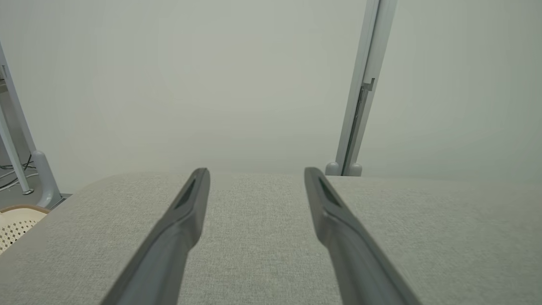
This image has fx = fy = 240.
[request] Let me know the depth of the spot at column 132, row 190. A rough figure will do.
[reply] 373 mm
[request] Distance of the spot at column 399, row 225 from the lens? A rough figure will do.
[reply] 307 mm
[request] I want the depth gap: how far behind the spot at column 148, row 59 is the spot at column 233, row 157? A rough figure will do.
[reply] 135 mm
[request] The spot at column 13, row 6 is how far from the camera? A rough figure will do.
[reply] 554 mm
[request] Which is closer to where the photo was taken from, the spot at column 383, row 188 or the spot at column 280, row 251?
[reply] The spot at column 280, row 251
